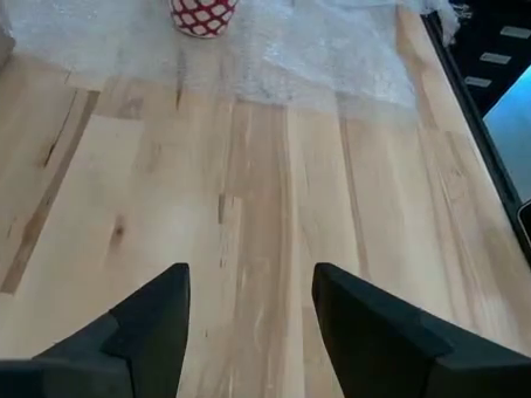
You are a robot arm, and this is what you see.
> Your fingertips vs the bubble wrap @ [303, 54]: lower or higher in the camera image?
In the camera image, the fingertips appear lower than the bubble wrap @ [303, 54].
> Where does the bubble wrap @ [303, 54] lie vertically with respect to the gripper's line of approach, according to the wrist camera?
Approximately 7.9 cm up.
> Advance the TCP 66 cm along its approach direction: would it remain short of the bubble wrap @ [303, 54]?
no
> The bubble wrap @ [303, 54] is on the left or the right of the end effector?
Looks like right.
